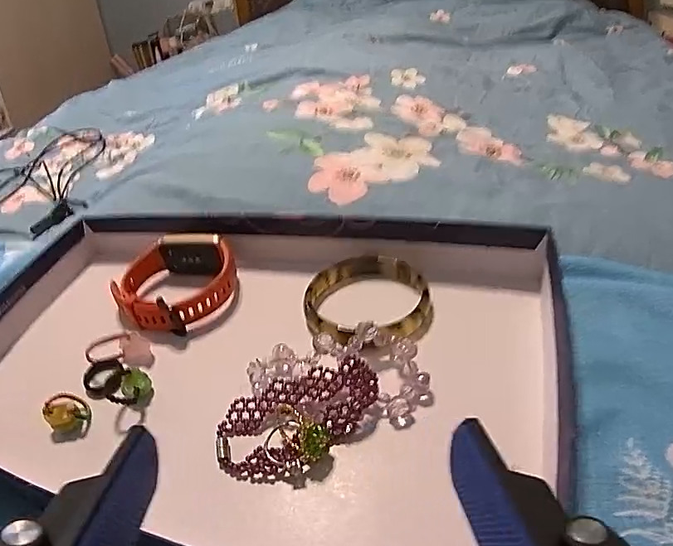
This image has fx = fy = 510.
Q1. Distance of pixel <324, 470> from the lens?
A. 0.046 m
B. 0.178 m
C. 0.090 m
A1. B. 0.178 m

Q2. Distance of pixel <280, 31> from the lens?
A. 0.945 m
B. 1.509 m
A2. B. 1.509 m

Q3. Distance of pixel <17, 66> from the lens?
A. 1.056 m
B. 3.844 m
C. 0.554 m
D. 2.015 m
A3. D. 2.015 m

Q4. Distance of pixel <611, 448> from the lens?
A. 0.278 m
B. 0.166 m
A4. B. 0.166 m

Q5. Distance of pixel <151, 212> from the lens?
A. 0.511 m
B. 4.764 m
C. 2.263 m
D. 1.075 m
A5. A. 0.511 m

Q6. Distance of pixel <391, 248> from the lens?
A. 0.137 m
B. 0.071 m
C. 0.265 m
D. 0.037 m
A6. C. 0.265 m

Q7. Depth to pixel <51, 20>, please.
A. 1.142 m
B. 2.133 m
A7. B. 2.133 m

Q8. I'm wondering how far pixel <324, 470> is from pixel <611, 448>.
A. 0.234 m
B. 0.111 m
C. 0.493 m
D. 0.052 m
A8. B. 0.111 m

